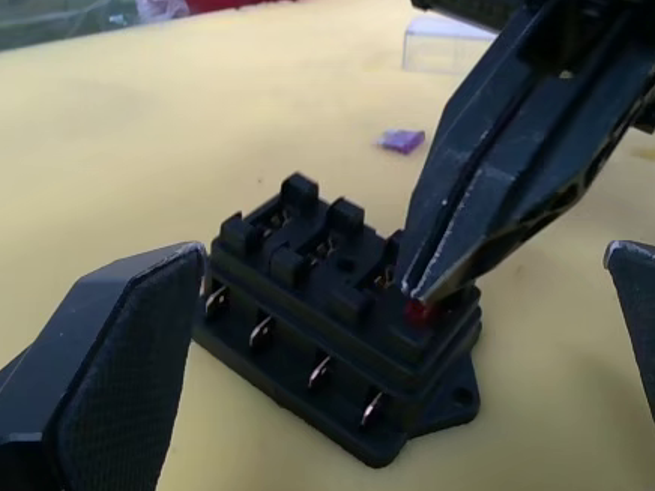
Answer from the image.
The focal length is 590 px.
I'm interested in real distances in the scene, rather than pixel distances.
How far apart, point to point, are point (505, 147) and point (526, 18)?

3.5cm

Say the depth of point (419, 198).

12.3cm

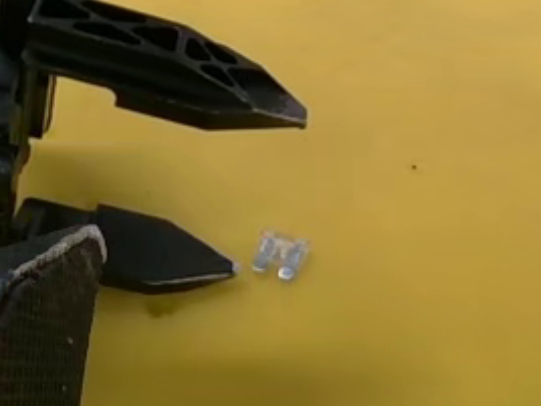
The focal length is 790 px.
How far apart, point to point, are point (136, 23) and the whitish fuse seen at (281, 255)?

10.6cm

Say the depth of the whitish fuse seen at (281, 255).

28.8cm

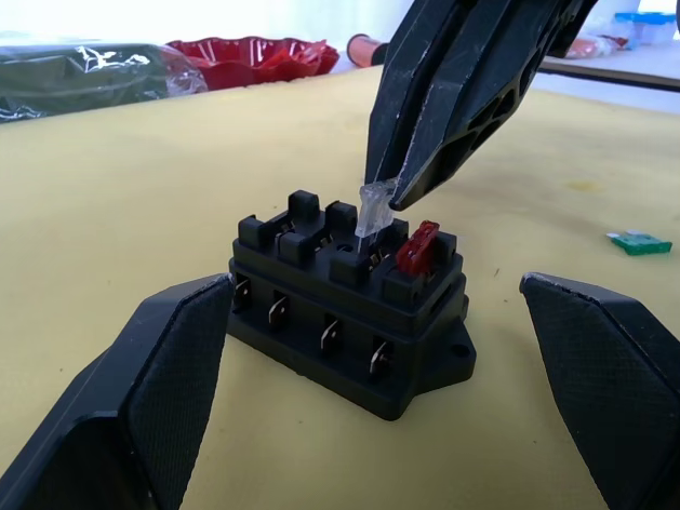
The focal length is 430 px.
How far apart, point to point, are the whitish-grey fuse seen at (373, 212) and point (61, 79)?

38.7cm

Say the depth of the red fuse seen at (422, 247).

10.7cm

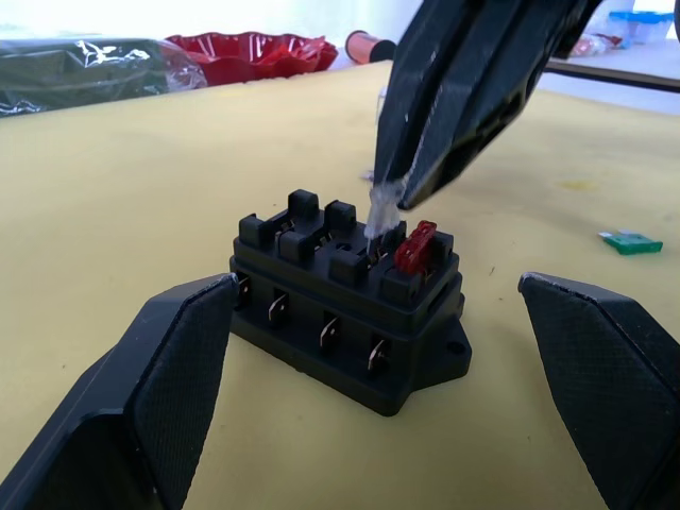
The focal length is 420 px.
How far apart, point to point, are point (340, 435) and point (419, 48)?

9.8cm

Say the depth of the whitish-grey fuse seen at (381, 216).

11.5cm

